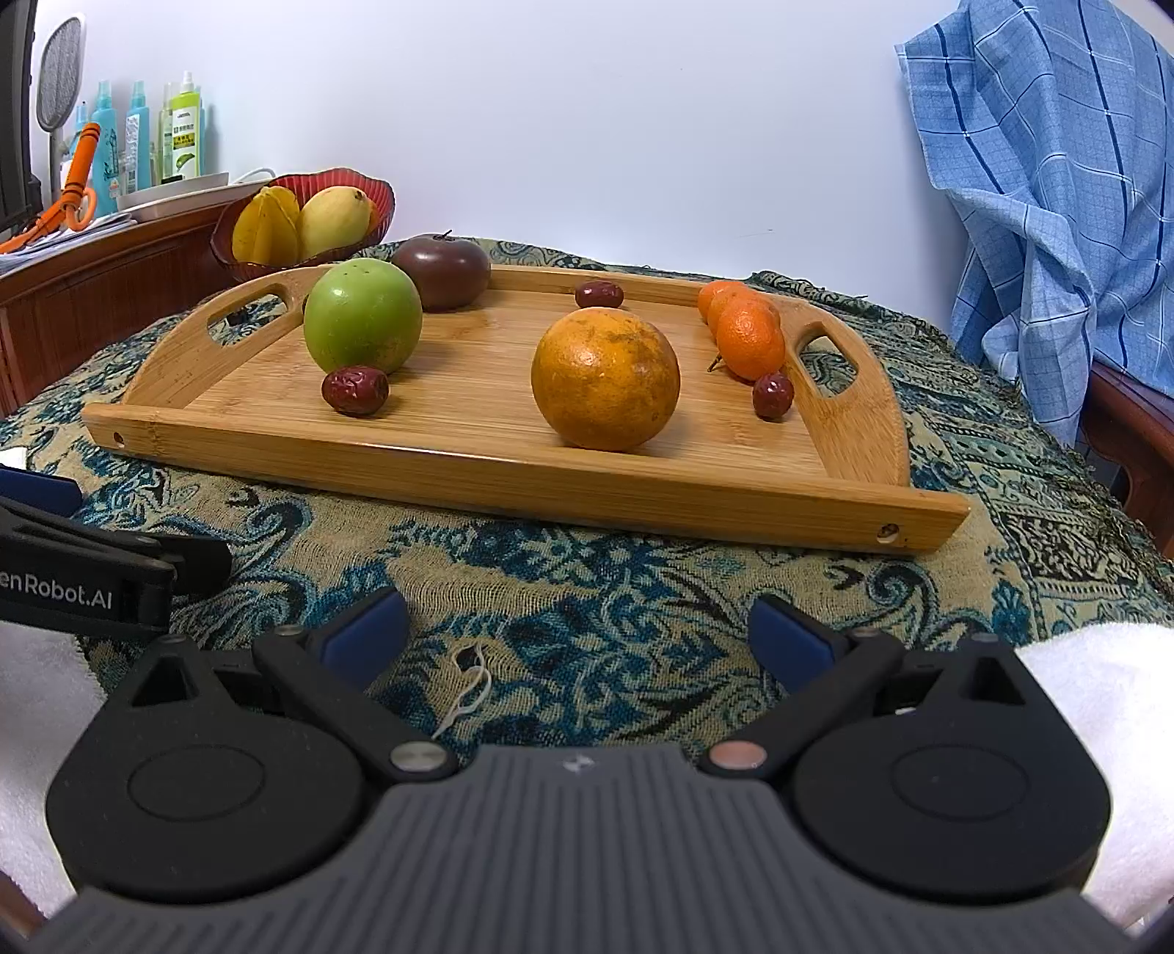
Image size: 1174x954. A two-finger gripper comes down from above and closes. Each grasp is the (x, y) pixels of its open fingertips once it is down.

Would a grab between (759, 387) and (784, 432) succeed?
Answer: Yes

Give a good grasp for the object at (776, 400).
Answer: [[738, 398], [802, 419]]

